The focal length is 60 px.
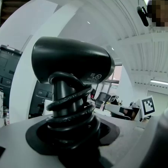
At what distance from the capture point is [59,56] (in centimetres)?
6.6

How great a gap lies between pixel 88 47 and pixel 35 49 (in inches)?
3.08

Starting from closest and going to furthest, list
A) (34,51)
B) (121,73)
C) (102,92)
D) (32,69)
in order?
(34,51)
(32,69)
(102,92)
(121,73)

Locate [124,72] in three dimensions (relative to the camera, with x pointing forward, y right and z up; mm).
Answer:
(4631, 3630, 1034)

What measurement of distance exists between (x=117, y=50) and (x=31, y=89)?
244.3 centimetres

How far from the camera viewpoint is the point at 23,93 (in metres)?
0.356

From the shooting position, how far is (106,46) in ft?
15.212

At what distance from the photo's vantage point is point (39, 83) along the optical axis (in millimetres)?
676

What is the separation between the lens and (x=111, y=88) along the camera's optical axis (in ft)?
17.887

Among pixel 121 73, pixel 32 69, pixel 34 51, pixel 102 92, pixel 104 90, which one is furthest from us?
pixel 104 90

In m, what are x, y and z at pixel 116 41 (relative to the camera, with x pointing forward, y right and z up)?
(1.389, 1.017, 1.253)

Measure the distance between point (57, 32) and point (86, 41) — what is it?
5.429 meters

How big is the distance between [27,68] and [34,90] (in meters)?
0.423

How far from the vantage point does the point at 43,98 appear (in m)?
0.737

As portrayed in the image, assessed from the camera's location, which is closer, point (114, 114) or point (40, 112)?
point (114, 114)

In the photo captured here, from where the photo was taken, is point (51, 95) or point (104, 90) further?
point (104, 90)

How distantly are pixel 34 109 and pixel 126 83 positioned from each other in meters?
5.586

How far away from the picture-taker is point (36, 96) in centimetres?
65.5

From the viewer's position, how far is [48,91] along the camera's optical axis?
78.0cm

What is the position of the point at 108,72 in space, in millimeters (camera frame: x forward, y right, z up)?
(108, 49, 23)

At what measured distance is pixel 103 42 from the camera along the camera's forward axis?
4359 millimetres

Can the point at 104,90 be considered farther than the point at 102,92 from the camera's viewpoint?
Yes

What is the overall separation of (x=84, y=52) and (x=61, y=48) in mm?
33
